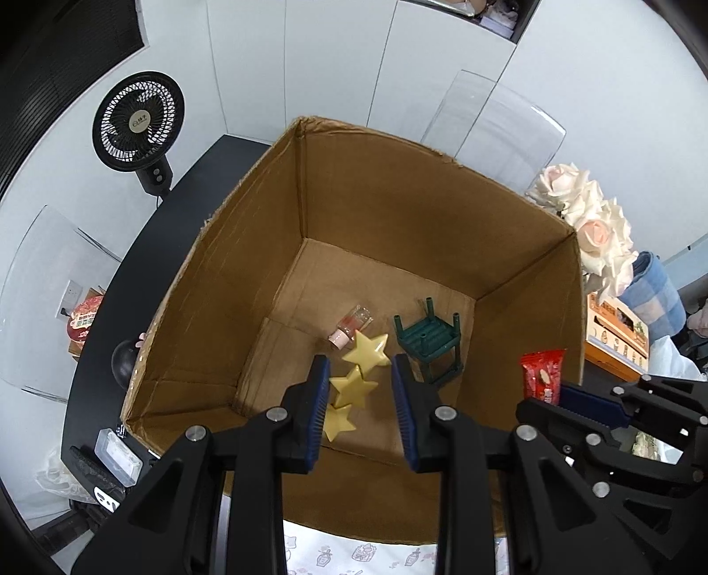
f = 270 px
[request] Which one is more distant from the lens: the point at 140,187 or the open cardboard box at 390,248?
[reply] the point at 140,187
